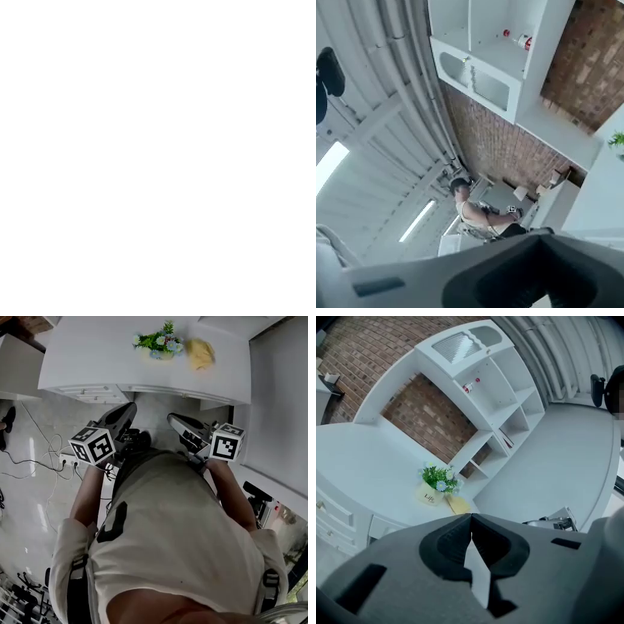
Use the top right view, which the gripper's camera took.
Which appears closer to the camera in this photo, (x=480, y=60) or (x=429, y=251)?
(x=480, y=60)

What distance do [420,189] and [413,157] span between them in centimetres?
85.0

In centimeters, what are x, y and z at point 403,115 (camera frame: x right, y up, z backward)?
(-98.3, 53.6, -235.4)

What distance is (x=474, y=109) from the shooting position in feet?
5.91

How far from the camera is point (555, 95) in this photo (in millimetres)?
845

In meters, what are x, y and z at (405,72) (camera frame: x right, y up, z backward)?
(-0.808, 0.915, -1.815)

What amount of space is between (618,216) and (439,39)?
114.1cm

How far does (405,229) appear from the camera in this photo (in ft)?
11.38

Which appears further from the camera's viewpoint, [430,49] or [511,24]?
[430,49]

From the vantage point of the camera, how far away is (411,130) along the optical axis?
2.67 m

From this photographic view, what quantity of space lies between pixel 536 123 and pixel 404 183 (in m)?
3.11

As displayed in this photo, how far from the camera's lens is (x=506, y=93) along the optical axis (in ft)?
2.46

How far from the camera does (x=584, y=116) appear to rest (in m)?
0.76

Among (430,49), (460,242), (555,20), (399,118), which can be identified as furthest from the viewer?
(399,118)

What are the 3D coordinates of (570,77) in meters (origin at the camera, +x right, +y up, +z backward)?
(0.514, 0.446, -0.677)

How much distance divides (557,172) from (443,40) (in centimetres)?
147.7

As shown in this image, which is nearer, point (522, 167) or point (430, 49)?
point (430, 49)

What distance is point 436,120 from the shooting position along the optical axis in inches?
93.49

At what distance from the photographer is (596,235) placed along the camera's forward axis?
36.5 cm

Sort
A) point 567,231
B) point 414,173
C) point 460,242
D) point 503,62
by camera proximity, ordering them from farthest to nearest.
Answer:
point 414,173 > point 503,62 > point 567,231 > point 460,242

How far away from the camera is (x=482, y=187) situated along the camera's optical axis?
362.8 cm

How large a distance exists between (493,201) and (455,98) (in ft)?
5.78

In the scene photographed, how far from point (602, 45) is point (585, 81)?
21.5 centimetres
